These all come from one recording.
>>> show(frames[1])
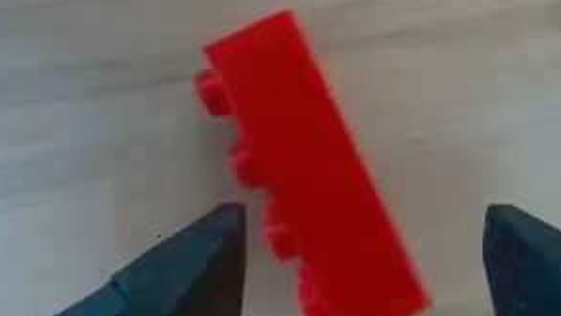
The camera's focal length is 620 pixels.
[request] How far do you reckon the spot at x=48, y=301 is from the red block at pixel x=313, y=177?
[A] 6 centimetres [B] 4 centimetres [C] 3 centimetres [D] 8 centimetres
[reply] [D] 8 centimetres
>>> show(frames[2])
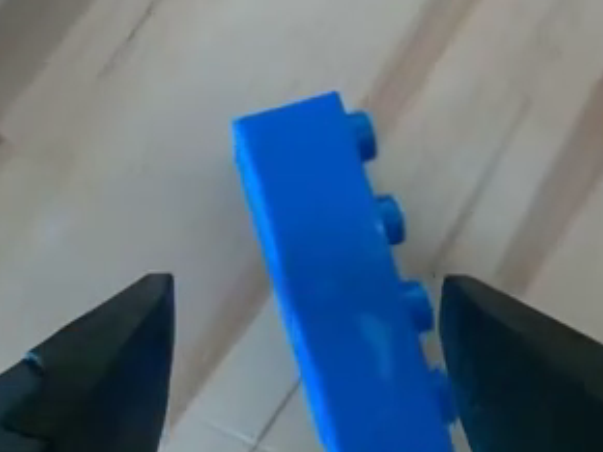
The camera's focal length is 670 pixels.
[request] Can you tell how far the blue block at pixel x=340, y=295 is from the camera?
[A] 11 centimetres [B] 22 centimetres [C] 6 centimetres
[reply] [A] 11 centimetres
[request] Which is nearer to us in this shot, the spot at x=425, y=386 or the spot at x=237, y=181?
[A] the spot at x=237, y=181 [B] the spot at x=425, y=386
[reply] [B] the spot at x=425, y=386
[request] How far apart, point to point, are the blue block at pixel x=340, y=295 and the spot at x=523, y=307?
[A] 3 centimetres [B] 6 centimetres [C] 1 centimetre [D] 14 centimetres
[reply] [A] 3 centimetres
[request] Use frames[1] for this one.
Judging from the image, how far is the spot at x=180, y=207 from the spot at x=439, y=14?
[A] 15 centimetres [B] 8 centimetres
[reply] [B] 8 centimetres
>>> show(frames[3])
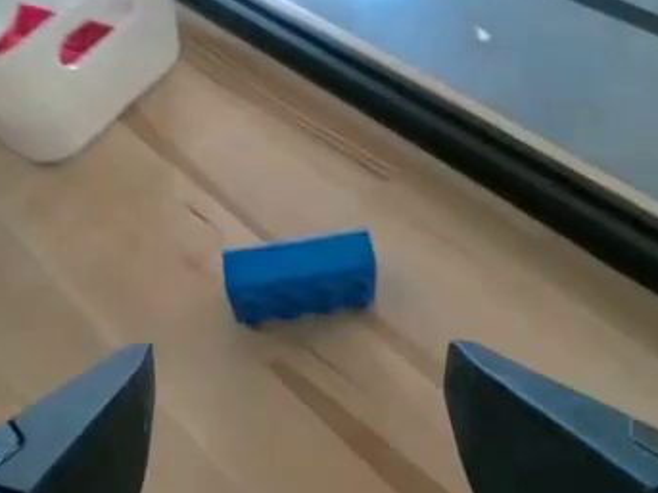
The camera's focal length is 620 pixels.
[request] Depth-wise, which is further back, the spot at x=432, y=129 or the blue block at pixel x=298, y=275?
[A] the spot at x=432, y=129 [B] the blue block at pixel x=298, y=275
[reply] [A] the spot at x=432, y=129
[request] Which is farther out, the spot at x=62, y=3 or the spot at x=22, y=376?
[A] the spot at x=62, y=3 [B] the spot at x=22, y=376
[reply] [A] the spot at x=62, y=3
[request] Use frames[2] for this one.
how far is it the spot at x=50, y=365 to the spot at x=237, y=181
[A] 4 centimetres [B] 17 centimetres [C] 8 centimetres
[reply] [C] 8 centimetres
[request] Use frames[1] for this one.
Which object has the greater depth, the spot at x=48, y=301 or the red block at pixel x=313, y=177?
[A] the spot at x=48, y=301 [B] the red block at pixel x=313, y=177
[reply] [A] the spot at x=48, y=301
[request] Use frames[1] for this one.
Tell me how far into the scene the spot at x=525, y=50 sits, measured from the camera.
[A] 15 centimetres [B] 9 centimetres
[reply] [A] 15 centimetres
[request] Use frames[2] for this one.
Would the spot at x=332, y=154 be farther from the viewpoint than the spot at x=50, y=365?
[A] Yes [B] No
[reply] [A] Yes
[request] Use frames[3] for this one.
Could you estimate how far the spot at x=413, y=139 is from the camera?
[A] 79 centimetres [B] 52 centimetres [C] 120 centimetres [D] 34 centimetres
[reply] [D] 34 centimetres
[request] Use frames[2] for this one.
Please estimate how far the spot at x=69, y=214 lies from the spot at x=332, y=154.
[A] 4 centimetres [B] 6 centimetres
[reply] [B] 6 centimetres
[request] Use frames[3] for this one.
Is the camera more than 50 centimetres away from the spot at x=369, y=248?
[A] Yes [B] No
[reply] [B] No
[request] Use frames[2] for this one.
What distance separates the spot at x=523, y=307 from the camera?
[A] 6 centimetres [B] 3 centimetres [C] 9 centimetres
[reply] [C] 9 centimetres
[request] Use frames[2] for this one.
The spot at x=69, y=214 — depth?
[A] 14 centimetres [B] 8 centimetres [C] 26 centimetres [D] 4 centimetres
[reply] [A] 14 centimetres
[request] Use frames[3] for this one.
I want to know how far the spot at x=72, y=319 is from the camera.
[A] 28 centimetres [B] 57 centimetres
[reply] [A] 28 centimetres
